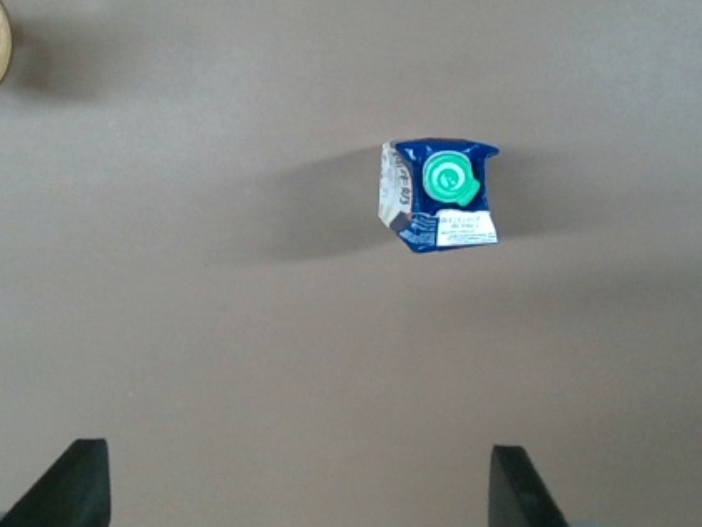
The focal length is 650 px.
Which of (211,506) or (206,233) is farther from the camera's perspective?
(211,506)

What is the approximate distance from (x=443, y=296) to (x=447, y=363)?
0.219 feet

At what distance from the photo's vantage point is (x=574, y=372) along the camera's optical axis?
639 millimetres

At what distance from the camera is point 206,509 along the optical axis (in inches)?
26.32

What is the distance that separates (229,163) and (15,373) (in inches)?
12.01

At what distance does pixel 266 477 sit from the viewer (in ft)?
2.170

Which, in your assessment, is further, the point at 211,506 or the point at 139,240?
the point at 211,506

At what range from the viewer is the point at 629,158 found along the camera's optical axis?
0.602 meters

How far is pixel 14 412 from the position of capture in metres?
0.653

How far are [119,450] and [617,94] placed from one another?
59.5cm

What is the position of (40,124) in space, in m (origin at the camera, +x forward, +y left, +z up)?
(0.602, 0.295, 0.132)

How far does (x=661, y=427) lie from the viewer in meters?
0.648

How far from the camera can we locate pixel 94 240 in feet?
2.039

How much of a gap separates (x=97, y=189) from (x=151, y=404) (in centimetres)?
21.8

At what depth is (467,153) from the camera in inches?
16.40

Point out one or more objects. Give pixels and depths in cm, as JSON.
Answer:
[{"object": "milk", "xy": [443, 199], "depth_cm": 41.1}]

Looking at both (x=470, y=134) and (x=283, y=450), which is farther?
(x=283, y=450)

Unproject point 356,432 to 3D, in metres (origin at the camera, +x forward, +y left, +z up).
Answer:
(0.652, -0.005, -0.167)
